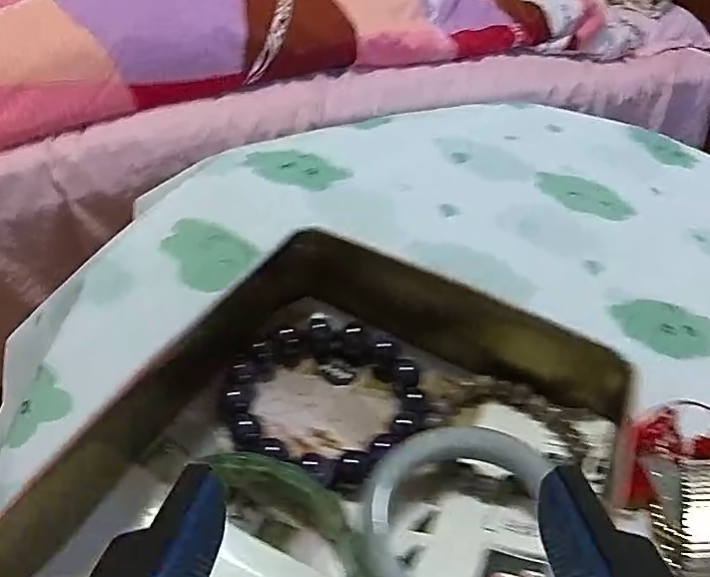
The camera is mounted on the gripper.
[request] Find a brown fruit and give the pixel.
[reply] not found
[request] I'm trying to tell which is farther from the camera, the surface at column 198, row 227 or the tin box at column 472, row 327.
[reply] the surface at column 198, row 227
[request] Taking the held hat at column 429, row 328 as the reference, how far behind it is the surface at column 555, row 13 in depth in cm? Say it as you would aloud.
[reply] not in view
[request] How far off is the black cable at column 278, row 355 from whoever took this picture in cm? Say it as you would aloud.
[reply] no black cable visible
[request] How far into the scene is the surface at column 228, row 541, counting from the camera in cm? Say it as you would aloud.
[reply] eighteen centimetres
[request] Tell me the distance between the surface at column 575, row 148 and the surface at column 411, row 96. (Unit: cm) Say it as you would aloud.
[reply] fifty-two centimetres
